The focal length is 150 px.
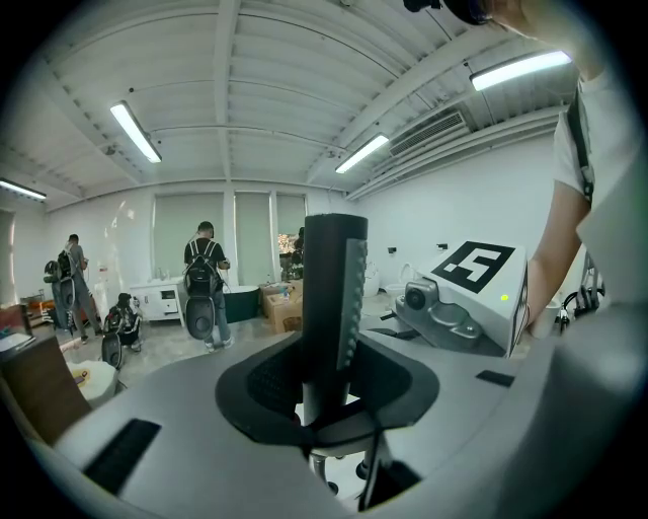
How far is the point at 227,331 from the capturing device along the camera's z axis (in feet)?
6.25

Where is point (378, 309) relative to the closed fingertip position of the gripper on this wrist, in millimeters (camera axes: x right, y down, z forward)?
(1185, 1194, 3242)

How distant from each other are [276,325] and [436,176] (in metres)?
4.37

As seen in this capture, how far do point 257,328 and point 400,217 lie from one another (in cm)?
422.3

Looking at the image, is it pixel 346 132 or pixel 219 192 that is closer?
pixel 346 132

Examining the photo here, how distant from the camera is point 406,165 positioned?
284.3 cm

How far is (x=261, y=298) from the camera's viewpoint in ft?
10.44

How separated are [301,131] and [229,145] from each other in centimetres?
145.6

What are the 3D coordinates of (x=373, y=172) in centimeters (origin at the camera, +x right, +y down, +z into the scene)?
(128.9, -230.9, 387.0)

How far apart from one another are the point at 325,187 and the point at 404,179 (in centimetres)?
230.0

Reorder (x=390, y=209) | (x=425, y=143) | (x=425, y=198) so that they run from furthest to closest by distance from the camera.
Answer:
1. (x=390, y=209)
2. (x=425, y=198)
3. (x=425, y=143)

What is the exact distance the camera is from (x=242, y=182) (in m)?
3.62

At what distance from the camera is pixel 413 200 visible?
3.37 metres

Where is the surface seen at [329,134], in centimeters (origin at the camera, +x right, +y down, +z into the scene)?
(5.6, -235.0, 251.3)

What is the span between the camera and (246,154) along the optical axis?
2.78m

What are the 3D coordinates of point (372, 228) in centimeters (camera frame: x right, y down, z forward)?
(145.0, -87.3, 475.0)

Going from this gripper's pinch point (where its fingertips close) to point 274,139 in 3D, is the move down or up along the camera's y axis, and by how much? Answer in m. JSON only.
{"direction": "up", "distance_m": 2.317}

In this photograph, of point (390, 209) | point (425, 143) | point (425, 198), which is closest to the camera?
point (425, 143)

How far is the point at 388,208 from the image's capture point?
4.10m

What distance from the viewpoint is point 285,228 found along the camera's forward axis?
4.34 metres

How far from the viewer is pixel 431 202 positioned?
2.97m

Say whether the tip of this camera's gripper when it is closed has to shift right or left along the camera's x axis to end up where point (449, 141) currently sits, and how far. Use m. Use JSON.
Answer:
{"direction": "right", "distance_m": 2.225}

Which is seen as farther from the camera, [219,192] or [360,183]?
[360,183]

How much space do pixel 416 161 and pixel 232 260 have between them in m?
4.80

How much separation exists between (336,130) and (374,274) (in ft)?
12.05

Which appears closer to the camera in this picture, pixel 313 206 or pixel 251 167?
pixel 251 167

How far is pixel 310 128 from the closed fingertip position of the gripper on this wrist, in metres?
3.23
